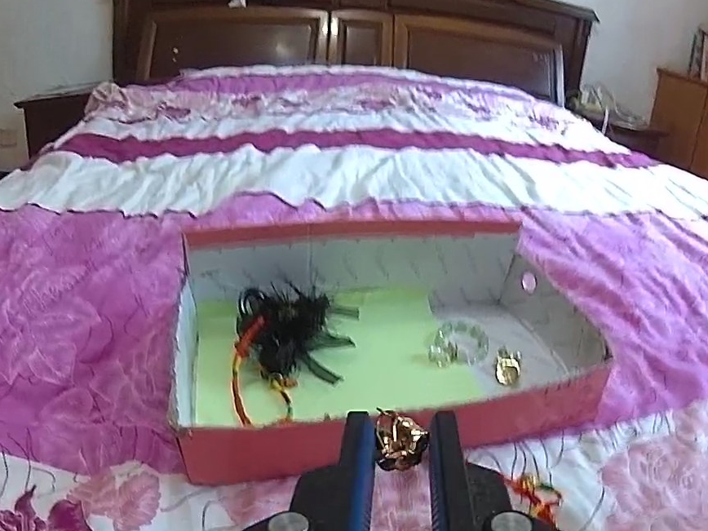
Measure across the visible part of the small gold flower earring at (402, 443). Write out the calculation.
True span ≈ 1.4 cm
Edges: (402, 413), (402, 470)
Apparent span = 470 − 413 = 57 px
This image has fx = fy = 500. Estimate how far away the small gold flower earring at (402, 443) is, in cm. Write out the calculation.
Distance = focal length × true span ÷ apparent span = 500 × 1.4 ÷ 57 = 12.3 cm
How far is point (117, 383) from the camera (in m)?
0.306
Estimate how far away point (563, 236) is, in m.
0.599
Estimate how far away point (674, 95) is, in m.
1.990
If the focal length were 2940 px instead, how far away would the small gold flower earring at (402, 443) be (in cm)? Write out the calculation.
Distance = focal length × true span ÷ apparent span = 2940 × 1.4 ÷ 57 = 72.2 cm
